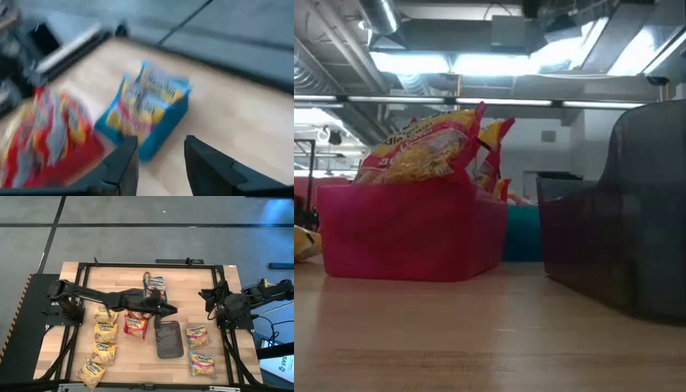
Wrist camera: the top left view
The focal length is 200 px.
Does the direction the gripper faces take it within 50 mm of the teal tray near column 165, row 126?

no

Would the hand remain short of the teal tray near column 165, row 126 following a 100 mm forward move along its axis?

yes

